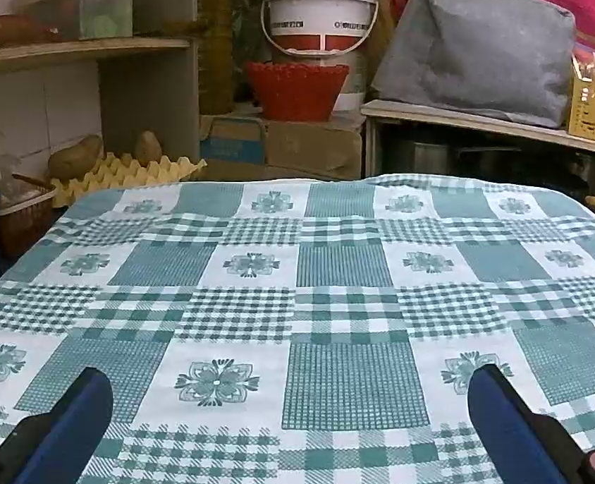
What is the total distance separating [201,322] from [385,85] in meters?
0.957

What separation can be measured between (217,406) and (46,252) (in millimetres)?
281

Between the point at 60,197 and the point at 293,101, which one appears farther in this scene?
the point at 293,101

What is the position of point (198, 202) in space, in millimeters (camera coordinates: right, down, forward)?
(-117, -47, 506)

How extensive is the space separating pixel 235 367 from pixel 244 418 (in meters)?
0.044

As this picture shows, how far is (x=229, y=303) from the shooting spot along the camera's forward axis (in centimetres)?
32.2

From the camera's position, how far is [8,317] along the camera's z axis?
28.6cm

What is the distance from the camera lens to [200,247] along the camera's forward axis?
1.342 feet

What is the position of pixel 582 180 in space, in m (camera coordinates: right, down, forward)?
(0.709, -0.154, 0.908)

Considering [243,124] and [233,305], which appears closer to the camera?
[233,305]

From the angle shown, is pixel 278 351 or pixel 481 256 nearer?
pixel 278 351

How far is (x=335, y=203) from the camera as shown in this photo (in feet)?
1.698

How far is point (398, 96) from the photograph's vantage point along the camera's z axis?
106.9cm

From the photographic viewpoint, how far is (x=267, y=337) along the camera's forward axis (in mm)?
286

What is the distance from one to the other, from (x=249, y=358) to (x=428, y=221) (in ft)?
0.964

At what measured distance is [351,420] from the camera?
0.709 feet

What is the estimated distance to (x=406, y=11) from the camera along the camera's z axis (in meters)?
0.975
